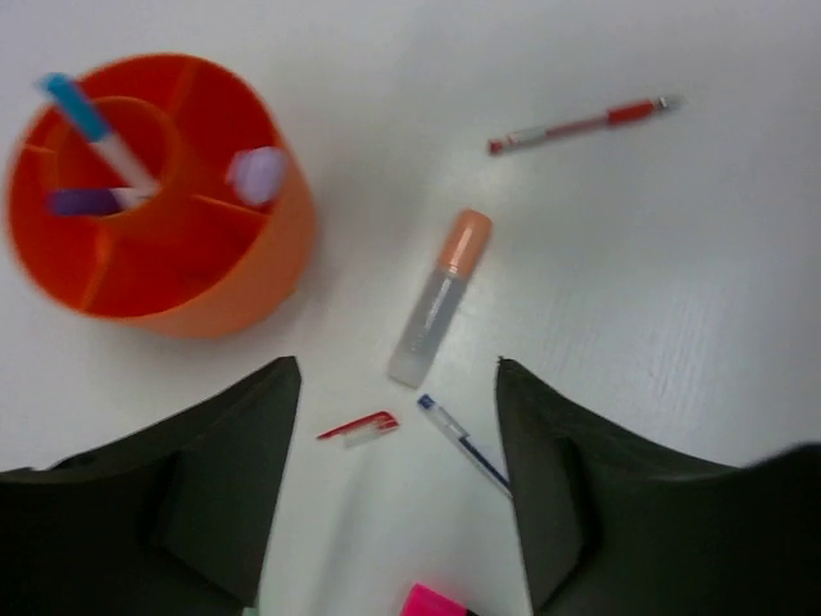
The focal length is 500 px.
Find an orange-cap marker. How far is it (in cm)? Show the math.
Location: (429, 321)
Opposite edges: (402, 381), (479, 213)
Apparent size = √((479 - 402)² + (381 - 213)²) = 185 px
Real size ≈ 11.8 cm
Depth = focal length · real size / apparent size = 500 · 11.8 / 185 = 31.9 cm
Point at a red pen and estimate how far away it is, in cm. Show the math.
Location: (639, 109)
Opposite edges: (489, 147), (681, 100)
Apparent size = √((681 - 489)² + (147 - 100)²) = 198 px
Real size ≈ 13.9 cm
Depth = focal length · real size / apparent size = 500 · 13.9 / 198 = 35.1 cm
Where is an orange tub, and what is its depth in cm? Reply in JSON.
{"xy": [195, 263], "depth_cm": 29.1}
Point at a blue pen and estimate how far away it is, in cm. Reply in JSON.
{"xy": [457, 435], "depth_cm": 31.1}
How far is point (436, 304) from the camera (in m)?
0.318
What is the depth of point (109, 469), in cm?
6.9
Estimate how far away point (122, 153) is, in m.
0.249
